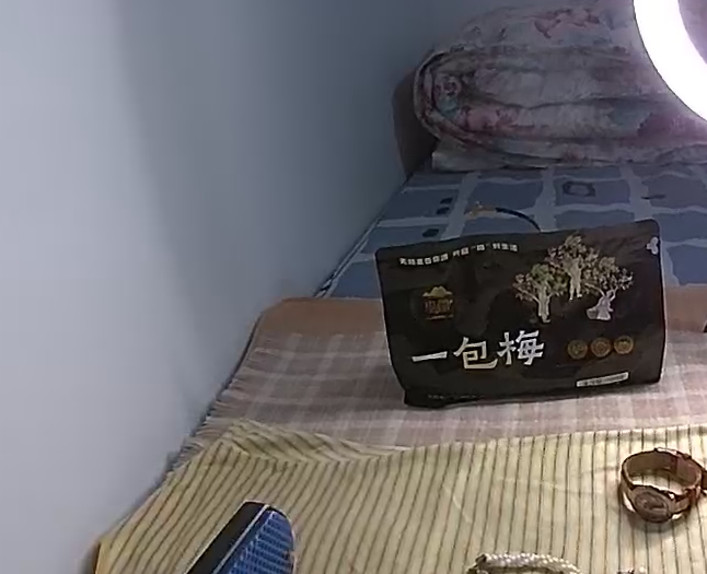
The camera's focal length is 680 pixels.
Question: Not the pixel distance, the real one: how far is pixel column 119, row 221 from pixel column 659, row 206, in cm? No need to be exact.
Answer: 83 centimetres

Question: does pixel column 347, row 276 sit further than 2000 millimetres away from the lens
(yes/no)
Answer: No

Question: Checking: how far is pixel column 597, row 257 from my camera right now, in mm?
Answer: 525 millimetres

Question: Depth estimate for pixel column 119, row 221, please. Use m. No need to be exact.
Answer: 0.55 metres

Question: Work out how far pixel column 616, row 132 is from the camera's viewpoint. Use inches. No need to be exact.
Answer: 48 inches

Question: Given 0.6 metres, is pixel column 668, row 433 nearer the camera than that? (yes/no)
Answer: Yes

